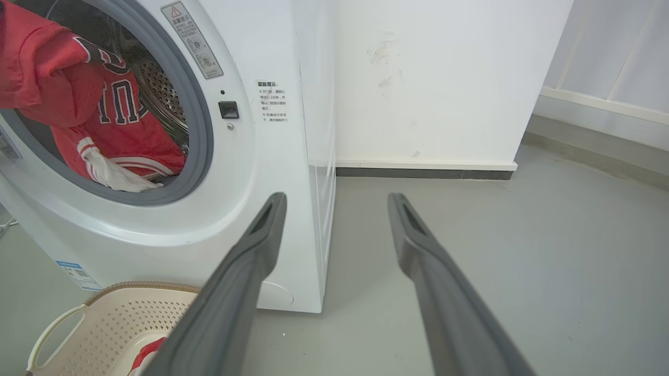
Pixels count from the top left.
Between pixel 73,349 and pixel 468,32, the one closer to the camera is pixel 73,349.
Subtracting the depth of pixel 277,221 from that of pixel 549,129 gives 113 cm.
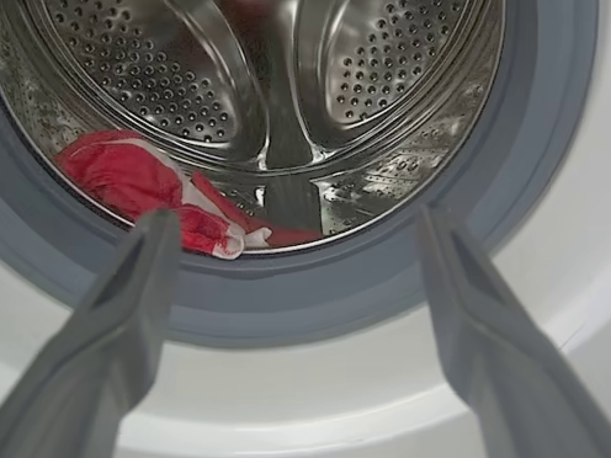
Between pixel 237,376 and pixel 19,0, the one closer to the camera is pixel 237,376.
Subtracting the depth of pixel 432,184 from that of pixel 170,69 gives 29 cm.
